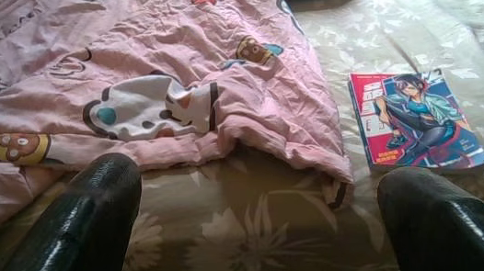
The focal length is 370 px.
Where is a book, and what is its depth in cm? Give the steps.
Position in the image: (412, 122)
Endpoints: (359, 125), (466, 119)
Apparent size = sqrt((466 - 359)^2 + (125 - 119)^2) = 107 px
Real size: about 14.8 cm
Depth = focal length * real size / apparent size = 370 * 14.8 / 107 = 51.2 cm
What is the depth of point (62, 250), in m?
0.060
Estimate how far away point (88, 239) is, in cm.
6.5
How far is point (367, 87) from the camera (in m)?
0.579
